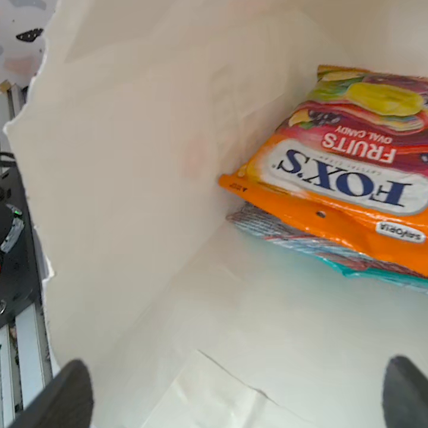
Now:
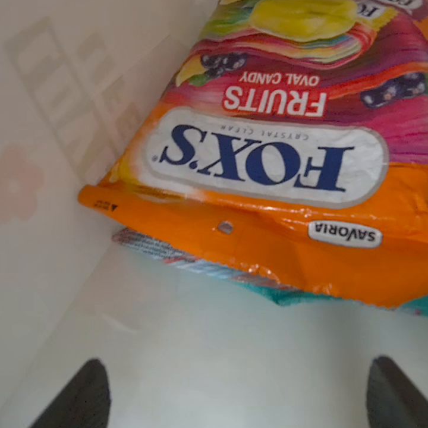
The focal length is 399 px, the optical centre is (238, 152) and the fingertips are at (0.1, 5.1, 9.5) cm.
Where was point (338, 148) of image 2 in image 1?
[401, 183]
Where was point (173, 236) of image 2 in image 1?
[284, 213]
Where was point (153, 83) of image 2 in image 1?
[270, 121]
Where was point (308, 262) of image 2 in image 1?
[374, 244]
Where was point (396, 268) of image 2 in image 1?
out of view
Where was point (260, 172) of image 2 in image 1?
[346, 188]
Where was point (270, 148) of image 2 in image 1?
[353, 175]
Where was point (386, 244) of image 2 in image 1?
[427, 242]
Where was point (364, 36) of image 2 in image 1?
[426, 119]
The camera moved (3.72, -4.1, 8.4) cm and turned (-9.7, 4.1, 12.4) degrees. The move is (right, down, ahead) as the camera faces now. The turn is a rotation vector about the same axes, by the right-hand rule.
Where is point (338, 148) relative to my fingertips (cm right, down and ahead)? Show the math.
Same point in image 1: (401, 183)
Lens distortion: small
Corrected for the turn = (401, 183) rotated by (9.7, -4.1, -12.4) degrees = (365, 84)
Shift in y = 84 − 148 = -64 px
Pixels from centre = 84 − 152 = -68 px
Depth = (focal length × move down − pixels from centre × move ahead) ÷ shift = (399 × (-4.1) − (-68) × 8.4) ÷ (-64) = (-1635.9 − (-571.2)) ÷ (-64) = -1064.7 ÷ (-64) = 16.6 cm
Right of the camera = (x − centre x) × depth ÷ focal length = (338 − 238) × 16.6 ÷ 399 = 4.2 cm
Down from the camera = (y − centre y) × depth ÷ focal length = (148 − 152) × 16.6 ÷ 399 = -0.2 cm
From the fingertips = (right, down, depth) − fingertips = (4.2, -0.2, 16.6) − (0.1, 5.1, 9.5) = (4.1, -5.3, 7.1) cm
Would closing now pinch that exact spot? no
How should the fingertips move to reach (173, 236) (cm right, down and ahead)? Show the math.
Same point in image 1: (284, 213)
Lens distortion: small
Corrected for the turn = (284, 213) rotated by (9.7, -4.1, -12.4) degrees = (260, 137)
Shift in y = 137 − 236 = -99 px
Pixels from centre = 137 − 152 = -15 px
Depth = (focal length × move down − pixels from centre × move ahead) ÷ shift = (399 × (-4.1) − (-15) × 8.4) ÷ (-99) = (-1635.9 − (-126)) ÷ (-99) = -1509.9 ÷ (-99) = 15.3 cm
Right of the camera ≈ -2.5 cm
Down from the camera ≈ 3.0 cm
From the fingertips = (right, down, depth) − fingertips = (-2.5, 3.0, 15.3) − (0.1, 5.1, 9.5) = (-2.6, -2.1, 5.8) cm
Would closing now pinch that exact spot? no
